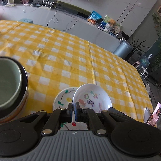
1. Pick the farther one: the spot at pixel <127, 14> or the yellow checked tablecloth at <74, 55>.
The spot at pixel <127, 14>.
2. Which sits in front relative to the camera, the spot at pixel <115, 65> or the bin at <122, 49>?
The spot at pixel <115, 65>.
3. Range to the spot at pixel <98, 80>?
35.3 centimeters.
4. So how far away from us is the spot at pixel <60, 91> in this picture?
22.7 centimeters.
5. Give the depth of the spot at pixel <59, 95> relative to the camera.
21.9 centimeters.
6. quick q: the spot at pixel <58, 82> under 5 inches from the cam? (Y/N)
N.
